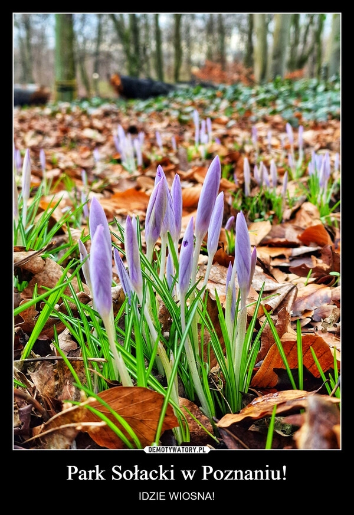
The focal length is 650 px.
<question>I'd like the distance from the camera to the crocus stem at column 193, row 363. Measure in millimeters. Leave out the unit.</question>
<answer>319</answer>
<question>Distance of the spot at column 129, row 404 from the lens? Measure in millimeters. Leave out the unit.</question>
<answer>306</answer>
<question>The spot at column 117, row 396 closer than the spot at column 27, row 283? (yes/no)</question>
<answer>yes</answer>
<question>From this vantage point, how far off is the spot at column 143, row 415? Measure in millimeters. Leave out the unit.</question>
<answer>307</answer>
<question>Measure the straight-line distance from the crocus stem at column 193, row 363 to the spot at column 117, row 396. Measure in millimeters. Leave out the unit.</question>
<answer>41</answer>
